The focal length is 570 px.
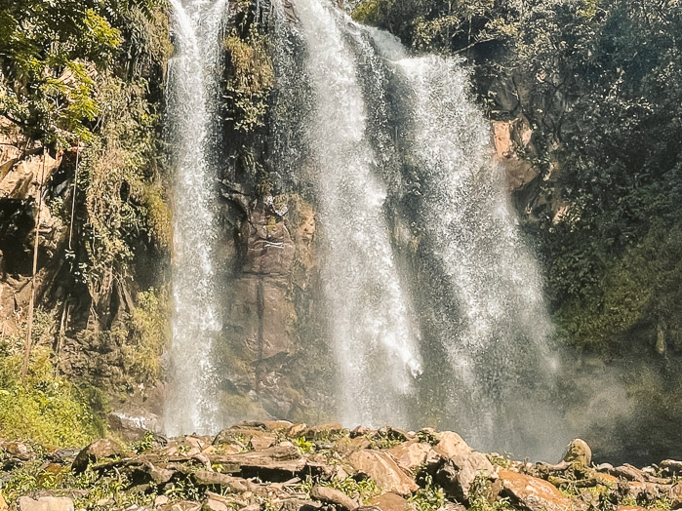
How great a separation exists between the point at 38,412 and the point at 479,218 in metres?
11.5

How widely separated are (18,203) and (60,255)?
133cm

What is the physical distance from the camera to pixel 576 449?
28.4 feet

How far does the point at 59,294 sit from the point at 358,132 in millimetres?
8668

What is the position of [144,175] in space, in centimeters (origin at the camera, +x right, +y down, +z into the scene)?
(-450, -186, 1371)

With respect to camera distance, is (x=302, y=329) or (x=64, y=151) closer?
(x=64, y=151)

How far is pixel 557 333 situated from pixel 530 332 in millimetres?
714

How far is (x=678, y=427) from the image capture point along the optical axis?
12124 millimetres

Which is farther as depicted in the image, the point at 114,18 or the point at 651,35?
the point at 651,35

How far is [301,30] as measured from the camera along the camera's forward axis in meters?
17.0

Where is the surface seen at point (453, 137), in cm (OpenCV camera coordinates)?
(342, -355, 1687)

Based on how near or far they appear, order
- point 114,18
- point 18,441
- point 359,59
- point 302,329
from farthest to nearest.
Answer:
point 359,59 > point 302,329 > point 114,18 > point 18,441

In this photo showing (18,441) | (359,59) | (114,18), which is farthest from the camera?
(359,59)

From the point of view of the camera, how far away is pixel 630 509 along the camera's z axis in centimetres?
586

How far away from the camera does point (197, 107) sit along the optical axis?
15067mm

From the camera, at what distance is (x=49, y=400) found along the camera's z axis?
33.5ft

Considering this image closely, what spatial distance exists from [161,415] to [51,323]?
9.99 feet

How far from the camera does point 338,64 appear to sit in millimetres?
16823

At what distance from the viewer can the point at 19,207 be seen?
10934mm

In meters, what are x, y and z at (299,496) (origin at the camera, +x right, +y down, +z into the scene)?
(-0.37, 2.25, 5.24)

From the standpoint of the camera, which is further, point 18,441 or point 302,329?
point 302,329

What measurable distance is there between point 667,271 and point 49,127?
44.6 feet

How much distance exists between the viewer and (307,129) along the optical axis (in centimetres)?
1602
